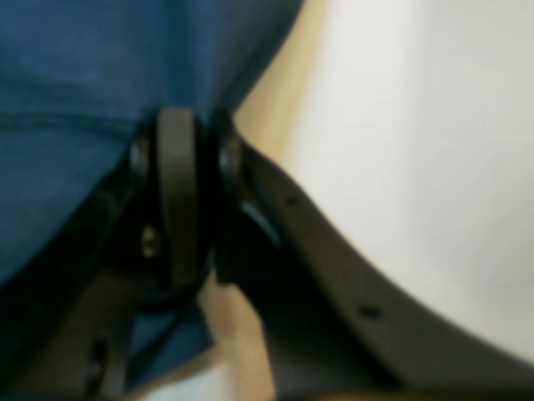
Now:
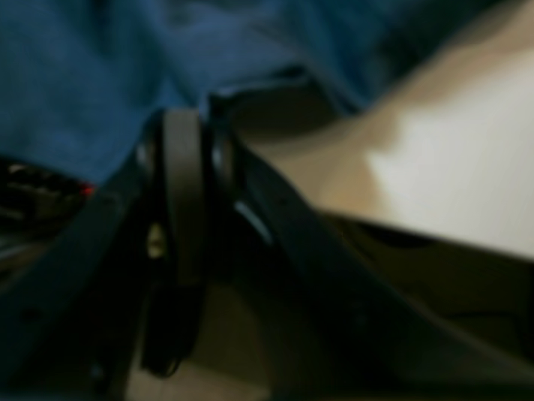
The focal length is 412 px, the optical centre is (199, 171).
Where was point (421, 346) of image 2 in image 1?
on the gripper
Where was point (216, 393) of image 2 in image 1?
out of view
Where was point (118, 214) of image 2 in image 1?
on the gripper
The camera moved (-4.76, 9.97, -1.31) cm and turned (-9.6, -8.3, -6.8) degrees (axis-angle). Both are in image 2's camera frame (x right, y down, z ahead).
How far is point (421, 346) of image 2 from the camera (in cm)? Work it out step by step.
Match in image 1: it moves with the camera, so can't triangulate
Depth by eye ≈ 5.0 cm
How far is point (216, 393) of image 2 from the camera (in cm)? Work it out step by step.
Match in image 1: out of view, so can't triangulate
Depth by eye ≈ 88.7 cm
